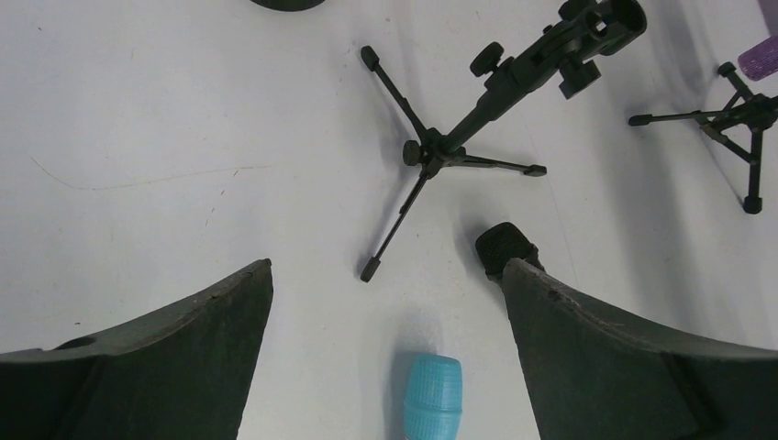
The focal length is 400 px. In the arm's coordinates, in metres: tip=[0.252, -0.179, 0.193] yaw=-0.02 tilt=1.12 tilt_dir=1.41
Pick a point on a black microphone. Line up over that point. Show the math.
Black microphone: pixel (504, 245)
Spot straight below the gripper: (327, 294)
Gap right in the picture ≈ 0.141 m
Gap up in the picture ≈ 0.040 m
Picture right, in the arm's axes = (cos(yaw), sin(yaw)) = (cos(-0.02), sin(-0.02)) = (1.000, -0.020)
Picture up, in the arm's axes = (-sin(yaw), cos(yaw)) = (0.020, 1.000)
Move = gap right × picture right + gap up × picture up = 0.141 × (1.000, -0.020) + 0.040 × (0.020, 1.000) = (0.142, 0.037) m
Target = tip + move = (0.252, -0.179) + (0.142, 0.037) = (0.394, -0.142) m
Distance to move = √(0.142² + 0.037²) = 0.147 m
Lined up before moving (within 0.02 m)? 0.147 ≥ 0.02, so no
